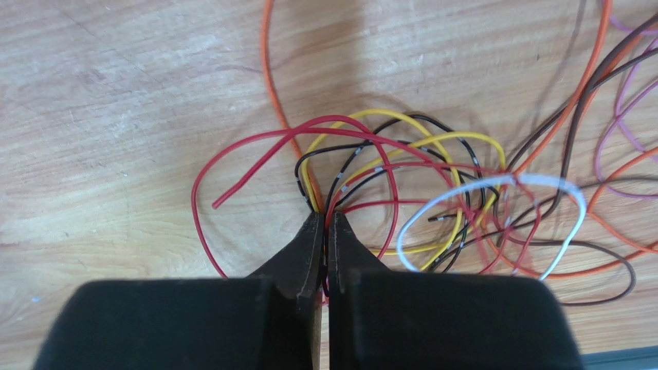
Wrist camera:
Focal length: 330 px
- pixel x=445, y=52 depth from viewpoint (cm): 10.9
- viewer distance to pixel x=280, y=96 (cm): 11.7
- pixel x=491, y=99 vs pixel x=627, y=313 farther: pixel x=627, y=313
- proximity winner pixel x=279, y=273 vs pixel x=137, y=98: pixel x=279, y=273
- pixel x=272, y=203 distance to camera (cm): 14.6
